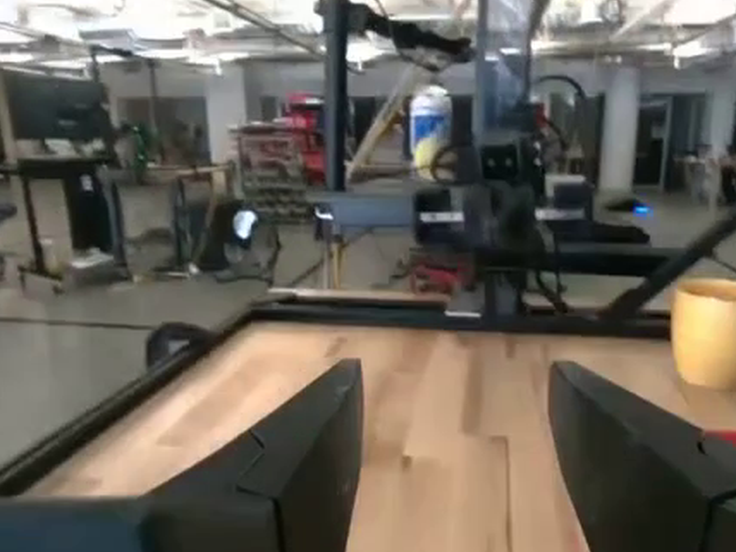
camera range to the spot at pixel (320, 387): 0.3 ft
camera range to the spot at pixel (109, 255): 12.0 ft
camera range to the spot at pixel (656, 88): 10.8 ft
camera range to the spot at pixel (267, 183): 12.1 ft
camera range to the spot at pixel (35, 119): 11.6 ft
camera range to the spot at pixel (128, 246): 12.5 ft
